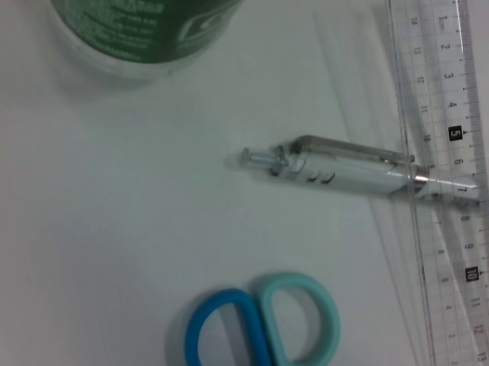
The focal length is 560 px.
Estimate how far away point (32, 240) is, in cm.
18.0
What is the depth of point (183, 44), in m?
0.150
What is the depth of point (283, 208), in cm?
19.6
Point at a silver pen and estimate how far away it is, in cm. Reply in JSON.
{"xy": [359, 170], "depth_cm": 19.4}
